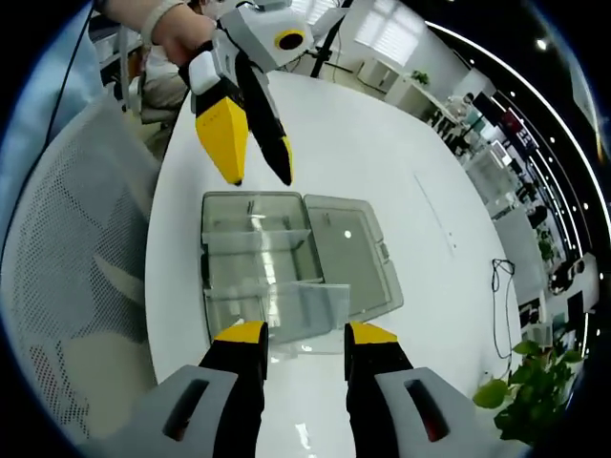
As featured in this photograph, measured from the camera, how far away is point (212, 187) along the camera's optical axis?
10.47 inches

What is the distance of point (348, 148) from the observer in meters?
0.430

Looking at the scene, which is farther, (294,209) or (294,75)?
(294,75)

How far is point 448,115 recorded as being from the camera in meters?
2.426

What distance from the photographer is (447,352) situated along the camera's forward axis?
0.880 ft

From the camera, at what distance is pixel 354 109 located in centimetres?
57.8

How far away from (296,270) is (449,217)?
1.593 ft

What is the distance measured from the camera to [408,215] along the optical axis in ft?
1.287

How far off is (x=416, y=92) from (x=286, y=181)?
409.8 centimetres

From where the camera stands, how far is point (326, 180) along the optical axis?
35.0cm

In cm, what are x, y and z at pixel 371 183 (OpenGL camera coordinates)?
(13.5, 10.3, -39.4)

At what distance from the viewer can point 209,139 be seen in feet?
0.281

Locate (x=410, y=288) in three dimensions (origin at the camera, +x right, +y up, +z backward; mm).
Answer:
(180, -95, -305)

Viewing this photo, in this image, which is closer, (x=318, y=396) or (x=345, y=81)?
(x=318, y=396)

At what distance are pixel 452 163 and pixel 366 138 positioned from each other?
629 millimetres

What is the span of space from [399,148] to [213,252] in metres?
0.593

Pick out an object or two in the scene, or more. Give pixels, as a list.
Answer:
- flat clear plastic divider (286,306)

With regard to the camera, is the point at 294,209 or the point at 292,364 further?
the point at 294,209
